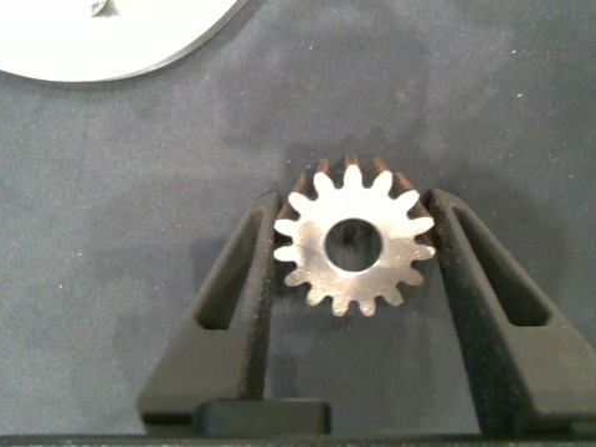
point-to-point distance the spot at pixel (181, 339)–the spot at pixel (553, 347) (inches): 2.6
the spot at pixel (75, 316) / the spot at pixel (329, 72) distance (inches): 4.9
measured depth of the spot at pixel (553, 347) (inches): 2.7
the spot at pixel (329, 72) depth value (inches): 4.5
